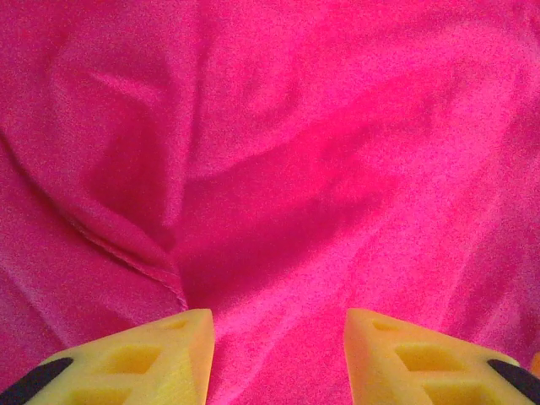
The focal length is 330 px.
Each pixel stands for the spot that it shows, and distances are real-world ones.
distance between the spot at pixel (411, 261) and the spot at pixel (185, 220) ... 124 mm
distance between the spot at pixel (139, 71) and the spot at pixel (492, 191) ... 203 mm
distance between the spot at pixel (426, 324) and the spot at pixel (416, 30) ... 158 mm
camera proximity the spot at pixel (492, 191) vs the spot at pixel (149, 190) ... the spot at pixel (149, 190)
the spot at pixel (411, 261) distance from viewpoint ... 178 mm
nearest to cam (the spot at pixel (139, 71)|the spot at pixel (426, 324)) ... the spot at pixel (139, 71)
